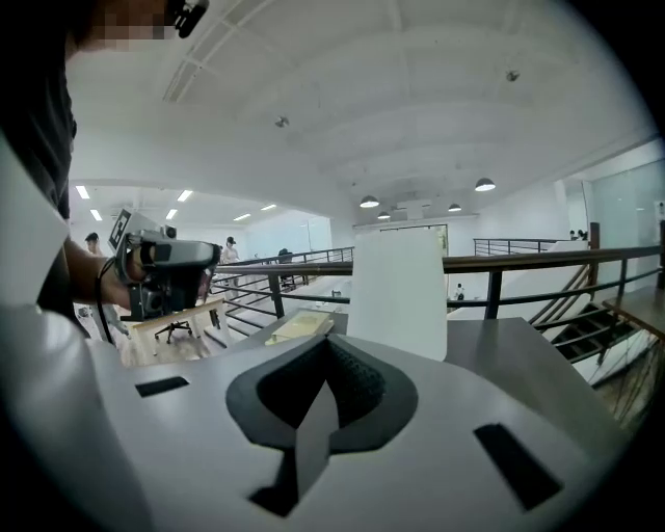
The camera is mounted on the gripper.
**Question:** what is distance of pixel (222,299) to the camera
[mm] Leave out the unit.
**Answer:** 1299

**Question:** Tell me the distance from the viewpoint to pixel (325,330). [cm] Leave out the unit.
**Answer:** 65.7

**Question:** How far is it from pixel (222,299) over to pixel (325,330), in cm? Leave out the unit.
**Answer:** 120.0

